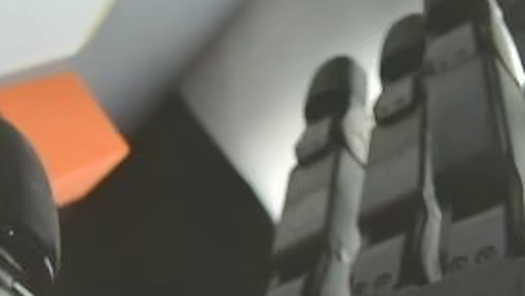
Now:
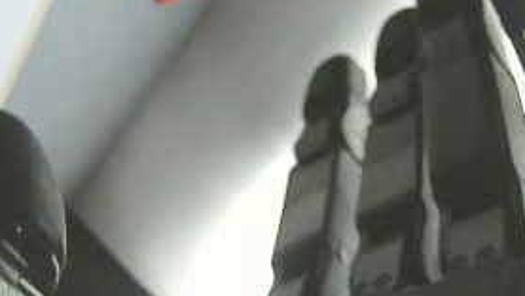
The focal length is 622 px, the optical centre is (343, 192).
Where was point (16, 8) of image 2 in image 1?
out of view
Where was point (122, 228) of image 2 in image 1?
[229, 112]
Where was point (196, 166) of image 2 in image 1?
[318, 47]
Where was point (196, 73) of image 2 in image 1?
out of view
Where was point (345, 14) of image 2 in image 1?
out of view
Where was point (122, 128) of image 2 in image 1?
out of view
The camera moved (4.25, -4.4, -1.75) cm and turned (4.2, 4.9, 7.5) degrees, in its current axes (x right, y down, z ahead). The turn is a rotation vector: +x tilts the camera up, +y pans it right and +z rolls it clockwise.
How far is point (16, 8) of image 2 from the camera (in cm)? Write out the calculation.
Match in image 1: out of view, so can't triangulate
Estimated depth: about 22.9 cm
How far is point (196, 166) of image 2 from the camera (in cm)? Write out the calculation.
Match in image 1: (318, 47)
Lens distortion: small
Without the rotation = (318, 47) rotated by (-4.2, -4.9, -7.5) degrees = (250, 101)
Parallax in y = 101 - 166 = -65 px
Pixels from centre = 101 - 192 = -91 px
Depth = (focal length * move down - pixels from centre * move ahead) / parallax = (622 * (-4.4) - (-91) * (-1.75)) / (-65) = (-2736.8 - 159.25) / (-65) = -2896.05 / (-65) = 44.6 cm
